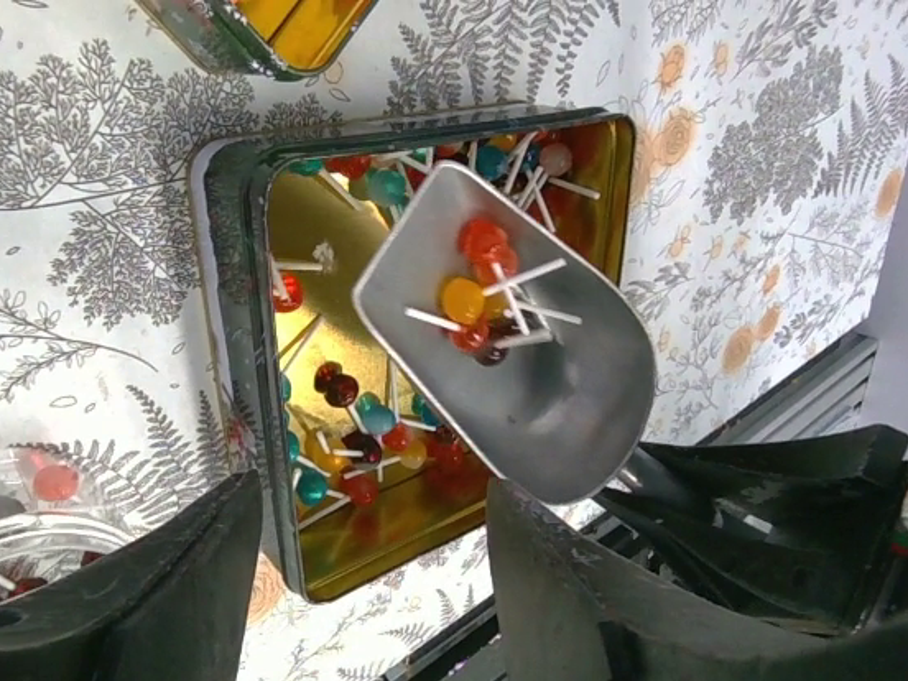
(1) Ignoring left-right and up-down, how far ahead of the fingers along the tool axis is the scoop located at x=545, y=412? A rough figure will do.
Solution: Looks like 10 cm.
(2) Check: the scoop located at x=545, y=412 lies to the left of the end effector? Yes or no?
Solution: No
